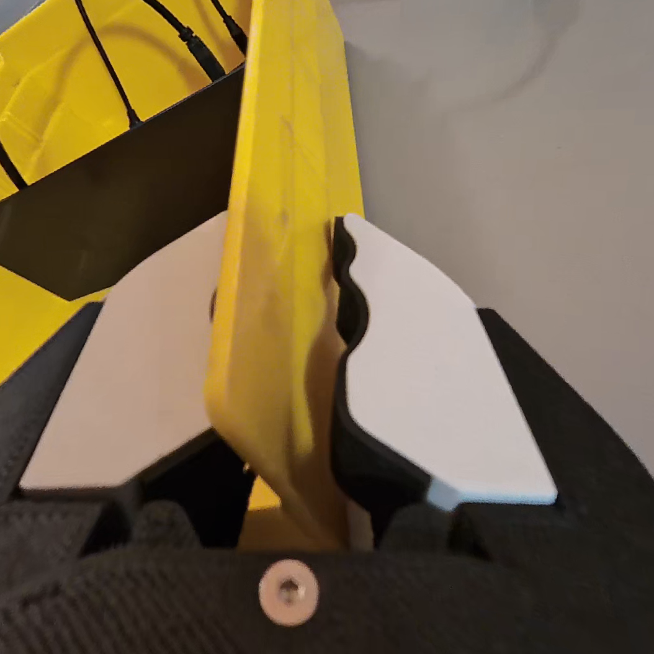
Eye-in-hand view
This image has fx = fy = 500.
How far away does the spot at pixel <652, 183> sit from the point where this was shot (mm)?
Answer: 164mm
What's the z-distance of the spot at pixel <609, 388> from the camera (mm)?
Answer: 149mm
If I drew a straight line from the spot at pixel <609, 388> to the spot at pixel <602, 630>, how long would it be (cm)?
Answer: 10.3cm
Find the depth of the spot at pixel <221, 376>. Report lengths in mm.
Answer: 78mm
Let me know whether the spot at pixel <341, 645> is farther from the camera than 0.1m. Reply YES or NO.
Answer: NO
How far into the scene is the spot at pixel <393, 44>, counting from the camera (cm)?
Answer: 25.7cm
